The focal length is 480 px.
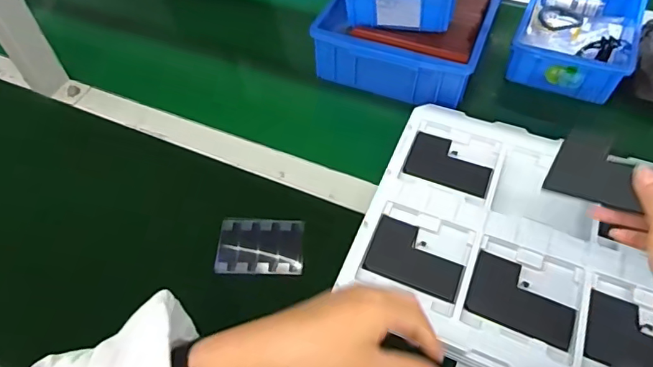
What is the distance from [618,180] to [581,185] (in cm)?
2.7

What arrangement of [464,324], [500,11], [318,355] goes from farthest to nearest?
[500,11] → [464,324] → [318,355]

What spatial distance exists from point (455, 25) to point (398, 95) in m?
0.11

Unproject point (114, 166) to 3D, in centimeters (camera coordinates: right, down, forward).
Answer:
(-43.4, -3.4, 94.2)

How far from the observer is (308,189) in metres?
0.56

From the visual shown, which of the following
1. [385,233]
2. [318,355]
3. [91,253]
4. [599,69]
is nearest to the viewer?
[318,355]

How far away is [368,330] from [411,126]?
0.31 meters

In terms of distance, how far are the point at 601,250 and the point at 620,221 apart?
84mm

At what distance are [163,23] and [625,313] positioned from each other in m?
0.98

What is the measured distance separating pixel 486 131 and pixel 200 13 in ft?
2.43

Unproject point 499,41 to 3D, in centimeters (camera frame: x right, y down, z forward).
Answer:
(25.1, -20.9, 72.6)

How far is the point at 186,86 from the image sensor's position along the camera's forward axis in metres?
1.08

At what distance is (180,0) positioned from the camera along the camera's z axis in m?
1.03

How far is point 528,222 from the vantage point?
1.668 feet

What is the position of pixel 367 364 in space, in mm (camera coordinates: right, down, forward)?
(27, 124, 335)

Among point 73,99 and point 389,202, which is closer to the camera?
point 389,202

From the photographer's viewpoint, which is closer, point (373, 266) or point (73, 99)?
point (373, 266)

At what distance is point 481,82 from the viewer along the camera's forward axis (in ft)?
2.21

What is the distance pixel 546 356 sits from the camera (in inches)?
16.95

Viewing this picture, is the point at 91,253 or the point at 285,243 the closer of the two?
the point at 285,243

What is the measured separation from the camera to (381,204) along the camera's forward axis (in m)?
0.52

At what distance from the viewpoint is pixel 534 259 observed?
0.49 metres

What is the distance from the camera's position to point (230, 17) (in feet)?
3.50
